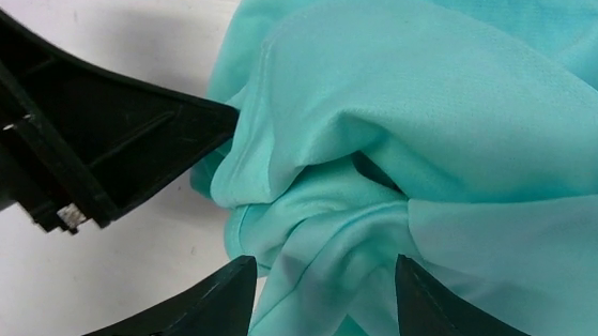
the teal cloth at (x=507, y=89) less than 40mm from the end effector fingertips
no
